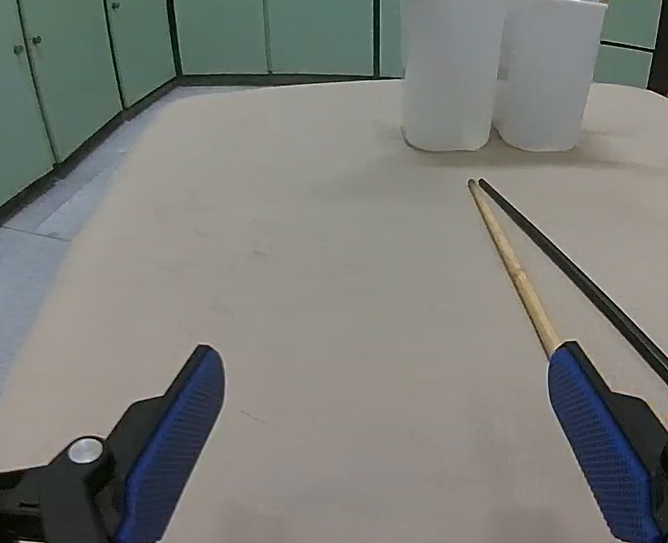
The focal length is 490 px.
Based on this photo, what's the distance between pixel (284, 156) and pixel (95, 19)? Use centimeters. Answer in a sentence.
My estimate is 158.9 centimetres.
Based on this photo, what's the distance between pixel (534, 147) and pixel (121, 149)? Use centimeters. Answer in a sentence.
My estimate is 159.7 centimetres.
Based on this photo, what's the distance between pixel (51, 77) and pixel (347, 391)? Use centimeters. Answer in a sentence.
My estimate is 159.3 centimetres.
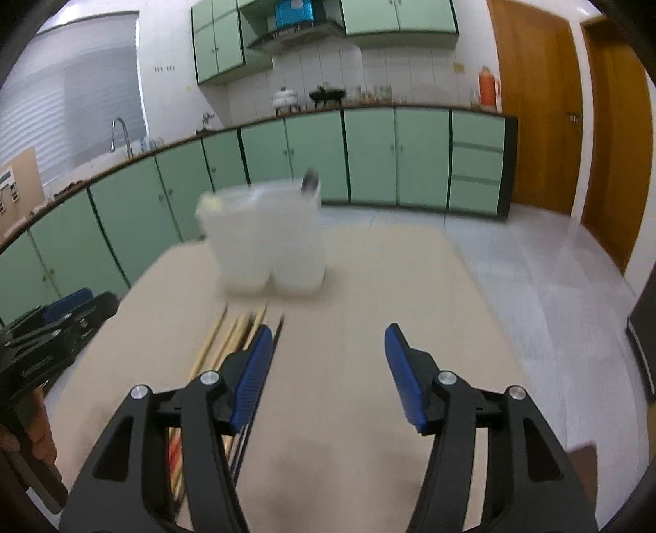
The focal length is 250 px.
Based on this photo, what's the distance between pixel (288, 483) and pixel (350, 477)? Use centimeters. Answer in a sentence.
My estimate is 4.5 centimetres.
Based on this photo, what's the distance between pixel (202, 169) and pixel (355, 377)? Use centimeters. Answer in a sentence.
My estimate is 186.9 centimetres.
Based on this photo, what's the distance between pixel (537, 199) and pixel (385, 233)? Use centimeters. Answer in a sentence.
My estimate is 229.2 centimetres.
